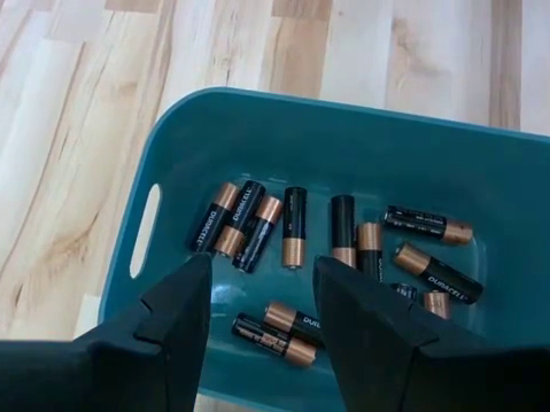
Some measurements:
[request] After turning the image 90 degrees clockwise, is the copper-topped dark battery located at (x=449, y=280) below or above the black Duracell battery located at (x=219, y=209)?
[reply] Below
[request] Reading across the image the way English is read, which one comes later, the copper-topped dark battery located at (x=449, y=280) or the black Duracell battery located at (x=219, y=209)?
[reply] The copper-topped dark battery
